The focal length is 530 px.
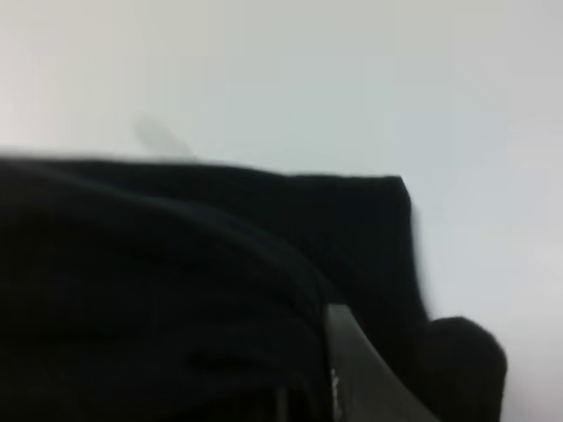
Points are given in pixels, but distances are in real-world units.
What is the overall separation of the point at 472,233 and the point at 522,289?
3.6cm

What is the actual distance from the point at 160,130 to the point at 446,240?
0.464 feet

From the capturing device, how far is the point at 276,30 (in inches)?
9.79

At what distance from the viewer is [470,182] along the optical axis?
0.863ft

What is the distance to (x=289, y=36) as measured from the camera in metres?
0.250

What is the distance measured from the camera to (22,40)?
222mm

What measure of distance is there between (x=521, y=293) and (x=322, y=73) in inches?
5.61

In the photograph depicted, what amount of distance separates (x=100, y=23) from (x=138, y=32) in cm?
1.6

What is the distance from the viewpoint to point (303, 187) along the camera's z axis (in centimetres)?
24.2

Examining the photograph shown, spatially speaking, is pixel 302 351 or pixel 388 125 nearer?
pixel 302 351

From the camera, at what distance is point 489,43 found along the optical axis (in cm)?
27.5

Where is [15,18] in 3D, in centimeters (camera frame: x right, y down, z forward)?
(-11.0, -7.9, 22.2)

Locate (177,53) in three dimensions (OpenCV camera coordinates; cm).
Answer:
(-4.7, -7.0, 23.7)

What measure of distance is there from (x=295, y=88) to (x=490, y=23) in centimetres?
11.1

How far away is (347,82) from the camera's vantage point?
25.4 cm

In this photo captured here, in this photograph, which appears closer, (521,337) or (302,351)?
(302,351)

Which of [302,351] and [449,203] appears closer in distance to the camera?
[302,351]

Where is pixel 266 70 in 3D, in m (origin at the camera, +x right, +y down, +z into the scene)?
(-0.008, -0.064, 0.245)

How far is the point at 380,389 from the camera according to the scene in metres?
0.088

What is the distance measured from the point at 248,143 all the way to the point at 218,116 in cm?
1.8

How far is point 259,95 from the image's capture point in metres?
0.244
